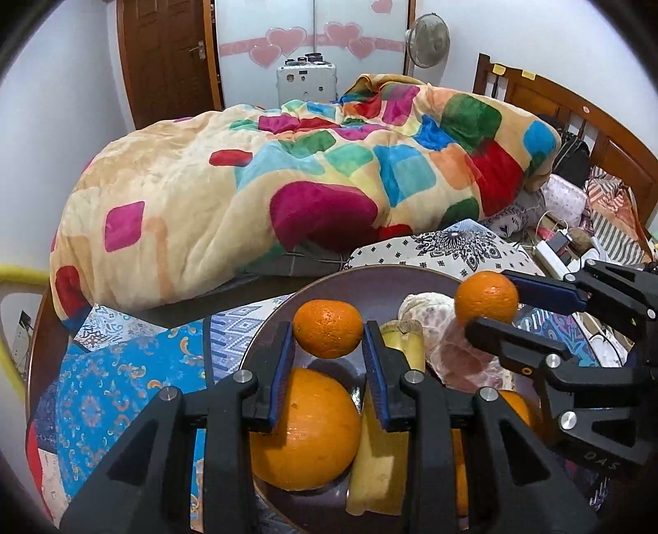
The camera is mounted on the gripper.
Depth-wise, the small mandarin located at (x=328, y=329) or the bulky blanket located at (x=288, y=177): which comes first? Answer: small mandarin
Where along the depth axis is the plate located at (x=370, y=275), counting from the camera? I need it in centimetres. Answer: 18.8
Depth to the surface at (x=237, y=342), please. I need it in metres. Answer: 0.171
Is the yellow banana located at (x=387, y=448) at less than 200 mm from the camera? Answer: yes
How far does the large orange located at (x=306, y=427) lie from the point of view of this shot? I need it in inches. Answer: 3.4
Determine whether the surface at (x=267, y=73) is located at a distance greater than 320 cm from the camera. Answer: no
